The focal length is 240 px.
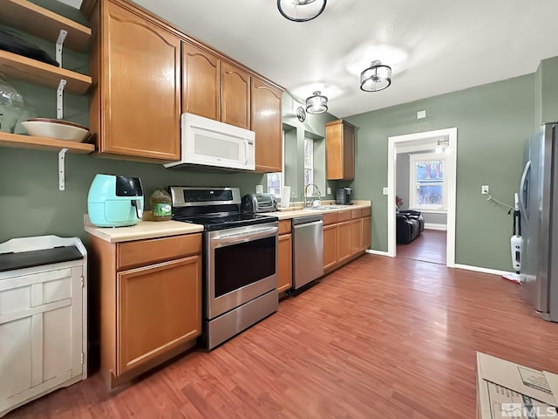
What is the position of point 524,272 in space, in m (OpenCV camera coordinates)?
(2.57, 0.66, 2.48)

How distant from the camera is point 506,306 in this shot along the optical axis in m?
2.36

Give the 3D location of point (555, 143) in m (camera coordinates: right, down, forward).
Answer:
(2.39, -0.57, 2.05)

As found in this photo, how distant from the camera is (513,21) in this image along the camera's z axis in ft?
6.85

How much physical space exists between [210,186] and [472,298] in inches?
119

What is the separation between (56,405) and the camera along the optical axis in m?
1.27

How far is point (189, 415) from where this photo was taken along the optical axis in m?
1.21

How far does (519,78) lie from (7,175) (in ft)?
17.4

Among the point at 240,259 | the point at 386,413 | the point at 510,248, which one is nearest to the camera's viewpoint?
the point at 386,413

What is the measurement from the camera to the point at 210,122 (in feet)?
6.57

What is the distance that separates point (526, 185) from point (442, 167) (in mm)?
5635

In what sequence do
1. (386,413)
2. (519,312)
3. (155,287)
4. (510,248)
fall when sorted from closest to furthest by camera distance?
1. (386,413)
2. (155,287)
3. (519,312)
4. (510,248)

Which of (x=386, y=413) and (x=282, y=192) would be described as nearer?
(x=386, y=413)

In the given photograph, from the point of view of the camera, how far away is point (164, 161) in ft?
6.36

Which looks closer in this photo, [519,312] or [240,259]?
[240,259]

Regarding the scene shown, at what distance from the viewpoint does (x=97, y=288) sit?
153cm

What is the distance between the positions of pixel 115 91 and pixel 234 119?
0.98 m

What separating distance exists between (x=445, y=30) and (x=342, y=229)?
8.04ft

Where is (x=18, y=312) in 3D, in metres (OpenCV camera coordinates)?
(-1.32, 0.52, 1.20)

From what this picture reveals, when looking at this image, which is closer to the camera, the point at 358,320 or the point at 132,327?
the point at 132,327

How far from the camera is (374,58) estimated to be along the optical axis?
259 centimetres

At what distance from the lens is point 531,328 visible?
1975 mm

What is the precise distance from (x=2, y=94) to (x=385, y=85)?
11.0 ft
